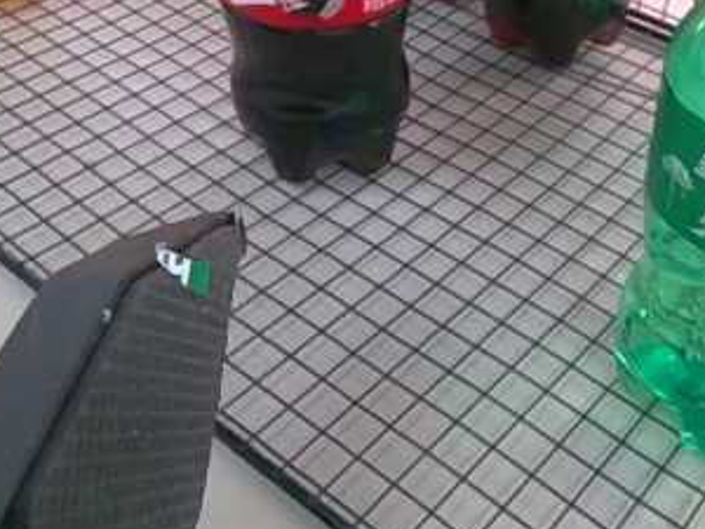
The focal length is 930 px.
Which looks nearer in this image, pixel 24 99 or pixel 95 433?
pixel 95 433

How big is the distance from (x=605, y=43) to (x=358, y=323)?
18.2 centimetres

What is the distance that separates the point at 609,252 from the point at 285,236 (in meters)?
0.109

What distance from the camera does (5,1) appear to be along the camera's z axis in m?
0.435

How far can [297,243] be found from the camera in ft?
1.035

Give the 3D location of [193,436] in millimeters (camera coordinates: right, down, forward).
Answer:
(-14, 16, 90)

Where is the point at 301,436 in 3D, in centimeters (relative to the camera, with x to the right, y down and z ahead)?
(-1.3, 4.6, 26.0)

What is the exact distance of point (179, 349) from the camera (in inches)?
3.42

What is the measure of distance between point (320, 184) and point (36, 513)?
0.276 meters

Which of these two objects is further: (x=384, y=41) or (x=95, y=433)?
(x=384, y=41)

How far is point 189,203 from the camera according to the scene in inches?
13.02

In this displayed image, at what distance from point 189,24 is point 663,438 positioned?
0.275m

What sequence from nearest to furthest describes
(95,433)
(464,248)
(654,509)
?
(95,433) → (654,509) → (464,248)

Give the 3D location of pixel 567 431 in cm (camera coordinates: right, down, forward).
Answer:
(6.0, 4.6, 25.8)

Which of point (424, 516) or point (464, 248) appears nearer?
point (424, 516)

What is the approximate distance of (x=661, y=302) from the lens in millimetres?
233

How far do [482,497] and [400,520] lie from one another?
2.2 centimetres

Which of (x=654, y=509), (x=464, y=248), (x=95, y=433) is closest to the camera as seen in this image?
(x=95, y=433)

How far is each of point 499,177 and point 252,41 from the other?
0.104 metres

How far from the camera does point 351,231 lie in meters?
0.319

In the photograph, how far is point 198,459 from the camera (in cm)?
9.1

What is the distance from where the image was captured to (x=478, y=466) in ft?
0.824

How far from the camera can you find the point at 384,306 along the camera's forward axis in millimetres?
294
